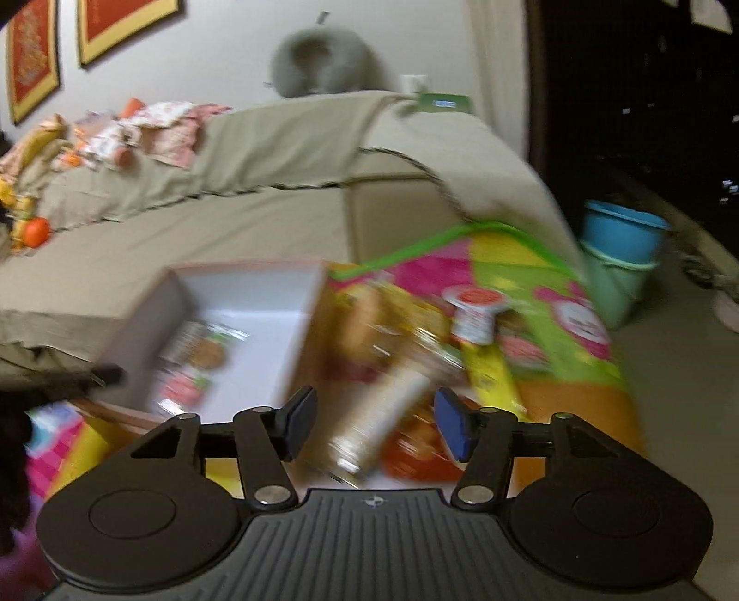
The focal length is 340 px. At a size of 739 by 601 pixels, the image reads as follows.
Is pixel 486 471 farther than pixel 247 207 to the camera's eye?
No

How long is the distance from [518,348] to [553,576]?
0.878 feet

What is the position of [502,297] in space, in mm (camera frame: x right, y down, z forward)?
(126, -15, 323)

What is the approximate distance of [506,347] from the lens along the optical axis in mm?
284

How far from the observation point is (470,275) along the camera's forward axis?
1.349 feet

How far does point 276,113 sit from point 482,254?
0.847 metres

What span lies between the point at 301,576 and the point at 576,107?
88.0cm

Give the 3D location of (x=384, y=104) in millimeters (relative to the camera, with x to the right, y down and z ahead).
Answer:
(30, -597, 861)

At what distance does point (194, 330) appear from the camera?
346mm

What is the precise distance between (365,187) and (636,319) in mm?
1291

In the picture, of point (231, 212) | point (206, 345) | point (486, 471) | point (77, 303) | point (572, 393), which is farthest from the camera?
point (231, 212)

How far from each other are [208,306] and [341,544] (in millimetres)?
378

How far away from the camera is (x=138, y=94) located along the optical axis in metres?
1.019

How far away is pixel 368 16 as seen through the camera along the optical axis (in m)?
0.839

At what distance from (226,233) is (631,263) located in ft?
3.860

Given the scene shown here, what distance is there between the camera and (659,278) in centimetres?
130.9

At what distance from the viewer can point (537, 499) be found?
0.168 feet

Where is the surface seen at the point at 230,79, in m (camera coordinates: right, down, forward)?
(-0.542, -0.882, 1.000)

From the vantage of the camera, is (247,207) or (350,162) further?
(350,162)

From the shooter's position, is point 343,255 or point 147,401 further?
point 343,255

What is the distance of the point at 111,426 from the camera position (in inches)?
8.06

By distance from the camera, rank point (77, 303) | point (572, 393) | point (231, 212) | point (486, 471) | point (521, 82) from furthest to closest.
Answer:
point (231, 212)
point (77, 303)
point (521, 82)
point (572, 393)
point (486, 471)

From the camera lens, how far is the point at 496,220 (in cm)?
39.6
